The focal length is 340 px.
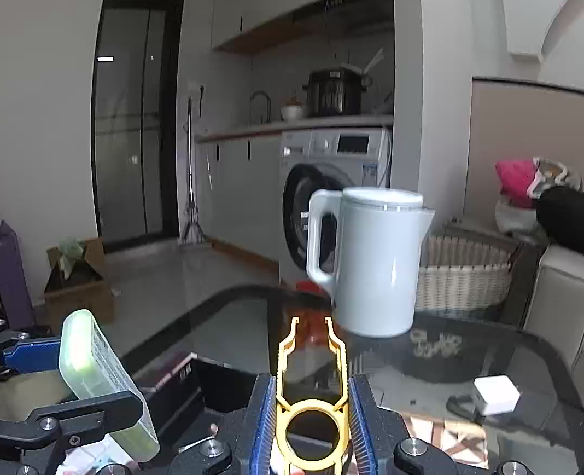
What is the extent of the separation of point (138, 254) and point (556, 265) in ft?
8.401

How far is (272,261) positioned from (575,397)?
1828mm

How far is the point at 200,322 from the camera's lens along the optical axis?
571 mm

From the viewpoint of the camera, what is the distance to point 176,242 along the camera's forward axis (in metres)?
2.604

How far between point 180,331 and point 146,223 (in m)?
2.172

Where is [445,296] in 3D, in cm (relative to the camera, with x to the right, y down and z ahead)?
(45.4, 16.2, 91.1)

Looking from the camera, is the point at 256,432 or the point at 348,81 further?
the point at 348,81

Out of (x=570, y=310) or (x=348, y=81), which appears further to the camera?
(x=348, y=81)

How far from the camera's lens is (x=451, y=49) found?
120.2cm

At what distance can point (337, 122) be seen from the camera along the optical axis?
1.437 metres

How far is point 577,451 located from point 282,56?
2755 millimetres

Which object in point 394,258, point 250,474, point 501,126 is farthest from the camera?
point 501,126

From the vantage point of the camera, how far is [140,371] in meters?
0.421

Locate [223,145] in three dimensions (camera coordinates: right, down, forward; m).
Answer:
(-0.477, -0.655, 2.260)

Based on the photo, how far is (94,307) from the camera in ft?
4.446

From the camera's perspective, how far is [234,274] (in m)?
2.052

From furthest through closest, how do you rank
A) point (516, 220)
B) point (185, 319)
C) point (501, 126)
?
1. point (501, 126)
2. point (516, 220)
3. point (185, 319)

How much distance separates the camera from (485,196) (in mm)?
1447

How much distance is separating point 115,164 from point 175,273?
985mm

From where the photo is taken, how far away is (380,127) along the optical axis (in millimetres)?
1283

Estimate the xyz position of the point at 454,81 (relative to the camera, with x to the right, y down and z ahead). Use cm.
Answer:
(68.6, -72.3, 124.9)

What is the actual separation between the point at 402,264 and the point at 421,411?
0.742ft
